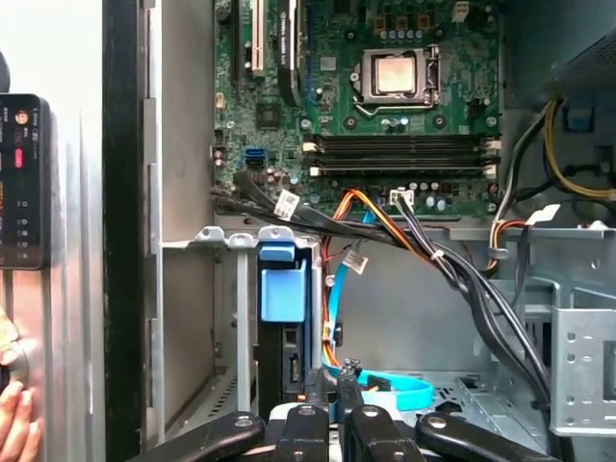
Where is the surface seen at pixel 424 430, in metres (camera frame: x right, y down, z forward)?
(0.032, 0.054, 0.105)

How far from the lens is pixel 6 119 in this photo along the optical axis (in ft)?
1.157

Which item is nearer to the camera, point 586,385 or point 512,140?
point 586,385

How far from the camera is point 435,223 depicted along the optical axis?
0.334 m

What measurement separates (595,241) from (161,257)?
0.226 m

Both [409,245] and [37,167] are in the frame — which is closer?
[409,245]

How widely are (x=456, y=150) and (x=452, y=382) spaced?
0.202 meters

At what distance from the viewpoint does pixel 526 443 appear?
242mm

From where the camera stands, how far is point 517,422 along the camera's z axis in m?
0.273

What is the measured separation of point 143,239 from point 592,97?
0.351 meters

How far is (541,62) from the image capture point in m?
0.269

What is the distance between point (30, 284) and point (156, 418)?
0.876ft

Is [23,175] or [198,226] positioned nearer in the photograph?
[198,226]

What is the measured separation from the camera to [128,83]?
0.178m

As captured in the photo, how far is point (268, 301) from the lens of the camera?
19.3 centimetres

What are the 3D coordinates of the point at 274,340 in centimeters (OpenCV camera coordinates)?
(-1.7, 5.4, 19.7)

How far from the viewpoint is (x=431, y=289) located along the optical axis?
0.344 meters

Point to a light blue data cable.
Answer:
[403, 389]

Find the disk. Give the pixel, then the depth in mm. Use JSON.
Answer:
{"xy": [283, 293], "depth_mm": 193}
